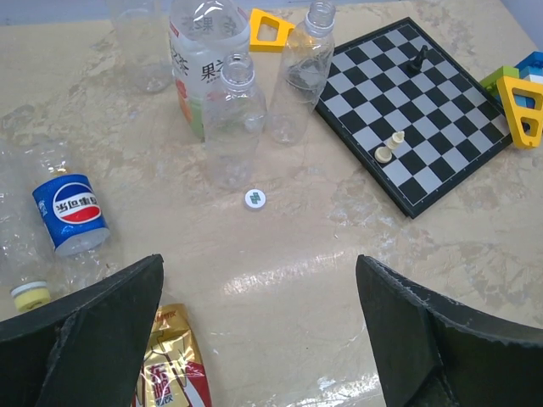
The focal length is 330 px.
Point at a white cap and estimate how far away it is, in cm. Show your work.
Position in the image: (255, 198)
Opposite edges: (244, 199), (265, 199)
Size in the image = 265 - 244 = 21 px
True size ≈ 2.9 cm
Distance from the camera = focal length · true size / size in the image = 330 · 2.9 / 21 = 45.6 cm
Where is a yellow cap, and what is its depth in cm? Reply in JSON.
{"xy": [31, 294], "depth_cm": 33.5}
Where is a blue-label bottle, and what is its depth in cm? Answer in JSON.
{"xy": [69, 214], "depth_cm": 36.4}
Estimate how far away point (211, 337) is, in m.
0.39
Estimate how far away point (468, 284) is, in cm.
47.0
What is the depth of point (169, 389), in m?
0.31
